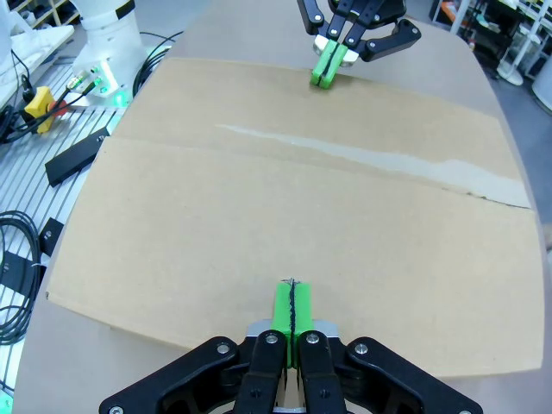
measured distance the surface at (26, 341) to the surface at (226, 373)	11.3 inches
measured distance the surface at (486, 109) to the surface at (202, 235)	19.7 inches
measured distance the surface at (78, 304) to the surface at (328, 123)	8.3 inches
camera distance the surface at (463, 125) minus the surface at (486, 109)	-7.2 inches
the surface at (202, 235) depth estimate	6.9 inches
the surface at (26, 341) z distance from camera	8.8 inches
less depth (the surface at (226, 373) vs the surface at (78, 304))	the surface at (226, 373)
